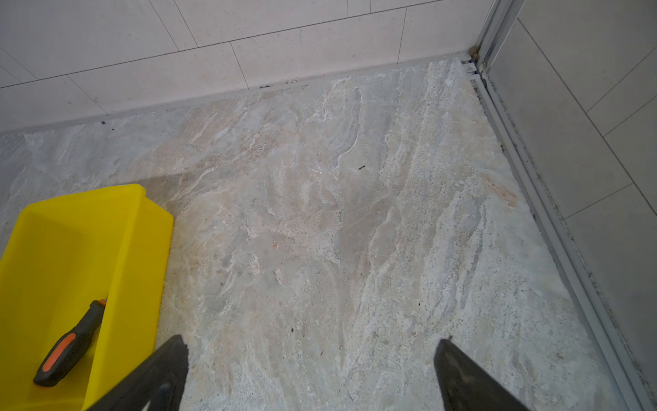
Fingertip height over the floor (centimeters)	19
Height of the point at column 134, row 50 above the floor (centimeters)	9
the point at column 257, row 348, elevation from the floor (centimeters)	0
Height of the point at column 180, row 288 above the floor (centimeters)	0
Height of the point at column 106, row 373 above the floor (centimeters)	6
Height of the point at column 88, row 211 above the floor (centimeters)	6
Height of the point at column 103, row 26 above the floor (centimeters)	13
